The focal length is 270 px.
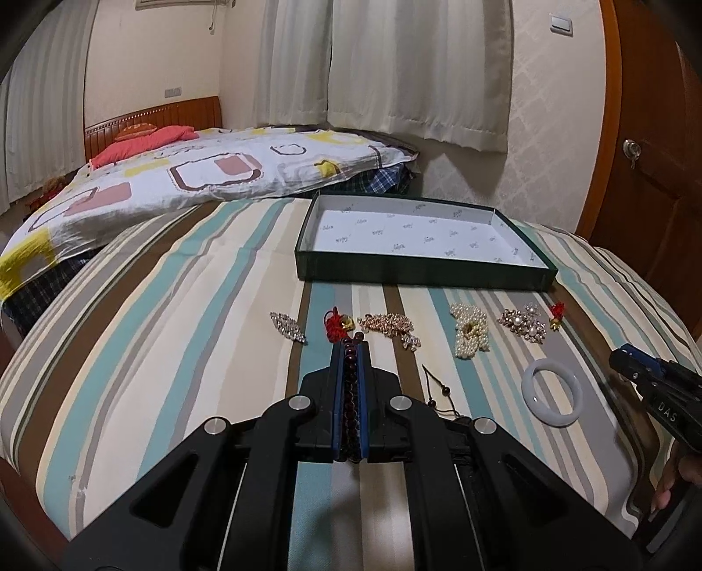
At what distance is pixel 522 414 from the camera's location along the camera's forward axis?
0.159m

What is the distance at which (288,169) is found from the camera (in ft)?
2.382

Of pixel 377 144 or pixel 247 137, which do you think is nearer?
pixel 377 144

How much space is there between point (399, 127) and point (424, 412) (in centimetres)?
107.7

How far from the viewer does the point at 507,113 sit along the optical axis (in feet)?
2.290

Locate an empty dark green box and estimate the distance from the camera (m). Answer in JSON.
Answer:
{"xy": [421, 272], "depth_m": 0.280}

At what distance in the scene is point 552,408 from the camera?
0.522ft

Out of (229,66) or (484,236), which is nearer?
(484,236)

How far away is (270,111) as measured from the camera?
1.355 meters

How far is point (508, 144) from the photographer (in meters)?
0.763

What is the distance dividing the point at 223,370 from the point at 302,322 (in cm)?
8.2

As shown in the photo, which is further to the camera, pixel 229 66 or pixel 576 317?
pixel 229 66

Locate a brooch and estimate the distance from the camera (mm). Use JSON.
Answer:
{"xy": [524, 323], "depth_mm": 230}

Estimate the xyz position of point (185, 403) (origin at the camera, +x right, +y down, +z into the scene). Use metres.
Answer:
(-0.119, 0.086, 0.152)

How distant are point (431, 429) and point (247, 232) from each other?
37.0 cm

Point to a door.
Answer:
(650, 176)

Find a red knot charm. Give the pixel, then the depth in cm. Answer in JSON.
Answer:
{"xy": [336, 323], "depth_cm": 22.1}

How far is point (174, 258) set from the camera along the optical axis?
30.5cm

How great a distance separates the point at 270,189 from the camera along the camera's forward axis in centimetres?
66.7

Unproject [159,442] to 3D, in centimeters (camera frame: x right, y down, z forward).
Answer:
(-12.9, 10.6, 12.3)

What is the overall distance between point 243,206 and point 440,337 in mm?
424
